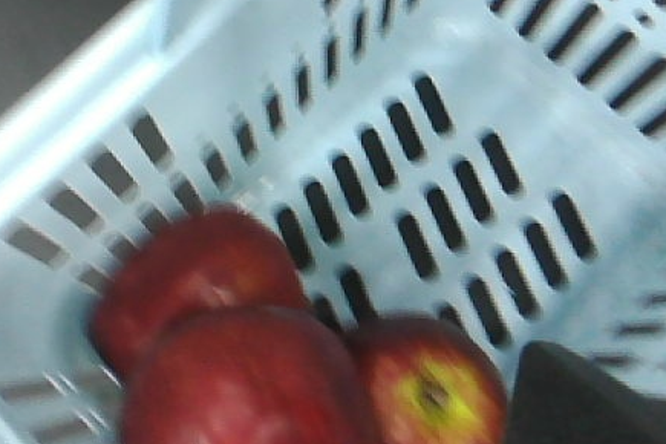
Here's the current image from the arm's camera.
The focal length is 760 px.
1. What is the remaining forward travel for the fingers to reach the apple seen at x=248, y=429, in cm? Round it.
7 centimeters along the approach axis.
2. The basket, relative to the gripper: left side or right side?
Right, as far as I can tell.
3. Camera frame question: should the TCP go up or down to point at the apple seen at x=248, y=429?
Down, in the image.
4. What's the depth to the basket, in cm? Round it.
Its depth is about 35 centimeters.
